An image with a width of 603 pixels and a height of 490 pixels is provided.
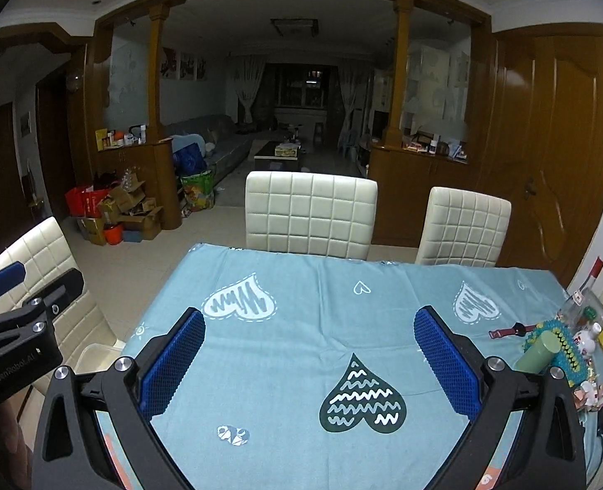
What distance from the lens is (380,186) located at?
198.9 cm

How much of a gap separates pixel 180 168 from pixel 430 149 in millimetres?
2538

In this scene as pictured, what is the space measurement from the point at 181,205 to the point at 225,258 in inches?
87.15

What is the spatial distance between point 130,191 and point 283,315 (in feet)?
6.856

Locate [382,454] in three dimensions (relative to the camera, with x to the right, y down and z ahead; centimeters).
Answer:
(12.1, 32.2, 27.9)

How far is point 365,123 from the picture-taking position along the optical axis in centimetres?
453.7

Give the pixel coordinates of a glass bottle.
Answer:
[583,303]

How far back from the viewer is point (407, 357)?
443 millimetres

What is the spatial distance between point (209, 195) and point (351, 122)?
381.7 cm

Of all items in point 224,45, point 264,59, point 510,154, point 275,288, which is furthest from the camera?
point 264,59

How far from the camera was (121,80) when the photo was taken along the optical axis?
1.631 meters

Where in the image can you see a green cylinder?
[538, 352]

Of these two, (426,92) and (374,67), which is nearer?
(426,92)

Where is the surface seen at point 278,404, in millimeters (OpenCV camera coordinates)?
(-39, 261, 359)

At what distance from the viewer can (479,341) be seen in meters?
0.455

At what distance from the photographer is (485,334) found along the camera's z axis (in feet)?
1.543

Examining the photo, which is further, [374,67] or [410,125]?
[374,67]

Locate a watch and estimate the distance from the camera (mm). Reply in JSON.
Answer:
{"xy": [513, 330], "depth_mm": 464}

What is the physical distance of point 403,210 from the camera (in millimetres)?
2073

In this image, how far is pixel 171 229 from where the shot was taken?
7.597 feet
